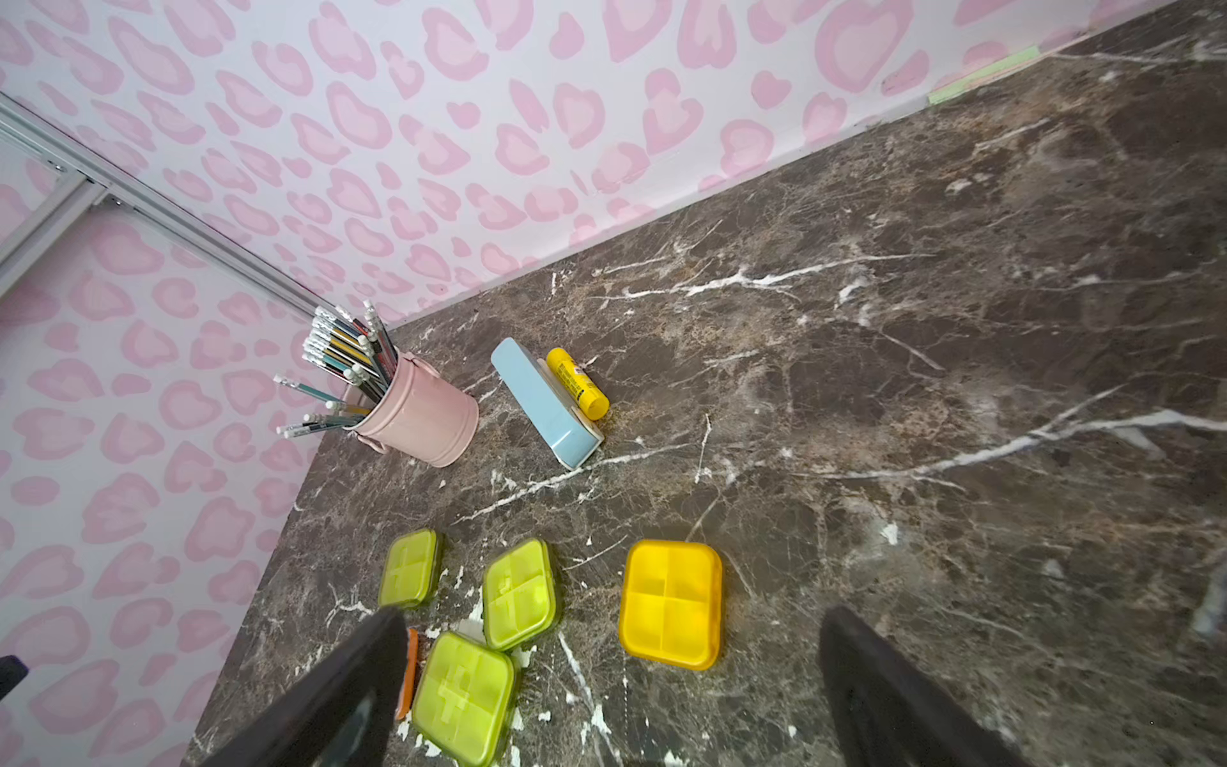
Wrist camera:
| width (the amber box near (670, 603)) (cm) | 7.1 |
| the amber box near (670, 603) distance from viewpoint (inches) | 11.3 |
